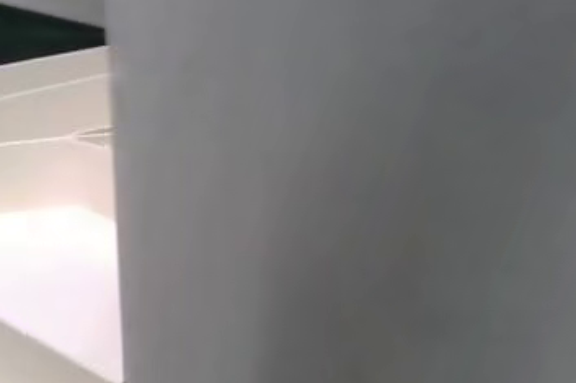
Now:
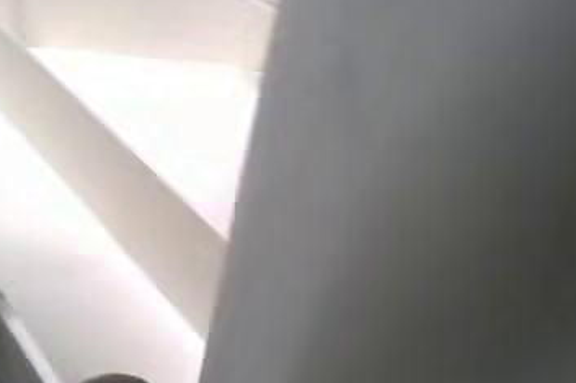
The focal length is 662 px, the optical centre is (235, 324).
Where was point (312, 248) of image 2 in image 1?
out of view
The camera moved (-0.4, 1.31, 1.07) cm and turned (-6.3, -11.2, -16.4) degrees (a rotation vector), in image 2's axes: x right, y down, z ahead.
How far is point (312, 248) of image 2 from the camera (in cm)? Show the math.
Match in image 1: out of view, so can't triangulate
Estimated depth ≈ 5.2 cm
